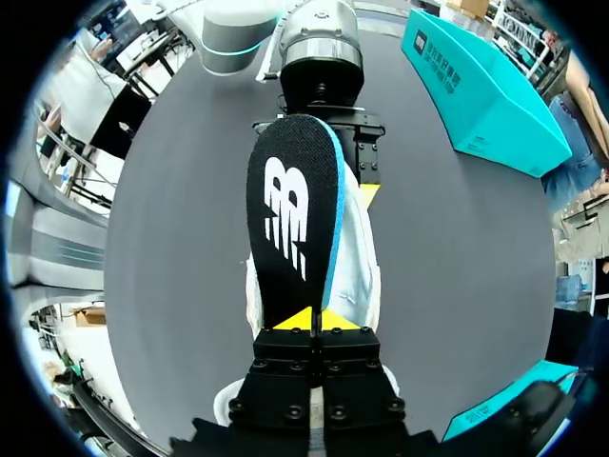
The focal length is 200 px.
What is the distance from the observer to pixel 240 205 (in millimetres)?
233

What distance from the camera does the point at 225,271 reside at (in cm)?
21.8

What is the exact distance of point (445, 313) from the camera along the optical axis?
0.649ft

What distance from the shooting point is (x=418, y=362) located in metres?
0.19

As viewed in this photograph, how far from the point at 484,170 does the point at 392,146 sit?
178mm

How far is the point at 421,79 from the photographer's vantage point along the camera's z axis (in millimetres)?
281

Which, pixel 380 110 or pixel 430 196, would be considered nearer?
pixel 430 196

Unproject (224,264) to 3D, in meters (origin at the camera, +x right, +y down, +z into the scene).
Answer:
(-0.112, 0.036, 0.219)

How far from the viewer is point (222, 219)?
231 mm

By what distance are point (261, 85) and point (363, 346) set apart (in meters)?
0.40

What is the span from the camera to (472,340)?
18.6 centimetres

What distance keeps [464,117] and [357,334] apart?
315 mm

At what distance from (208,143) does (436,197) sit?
34.2cm

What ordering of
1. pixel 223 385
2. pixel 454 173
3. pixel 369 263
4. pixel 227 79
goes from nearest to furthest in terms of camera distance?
pixel 369 263 < pixel 223 385 < pixel 454 173 < pixel 227 79

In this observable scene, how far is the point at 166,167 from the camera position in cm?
25.5

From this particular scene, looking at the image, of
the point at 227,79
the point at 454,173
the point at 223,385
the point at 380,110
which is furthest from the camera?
the point at 227,79

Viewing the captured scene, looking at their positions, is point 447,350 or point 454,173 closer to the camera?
point 447,350

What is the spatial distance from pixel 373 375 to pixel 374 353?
12 millimetres

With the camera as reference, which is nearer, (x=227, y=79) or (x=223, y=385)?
(x=223, y=385)

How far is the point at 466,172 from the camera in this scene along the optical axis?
0.23m

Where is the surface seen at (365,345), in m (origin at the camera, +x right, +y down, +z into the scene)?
(0.020, 0.046, 0.072)

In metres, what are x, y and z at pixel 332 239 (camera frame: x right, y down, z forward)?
(0.007, 0.002, 0.091)

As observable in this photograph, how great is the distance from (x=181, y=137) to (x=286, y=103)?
241 mm
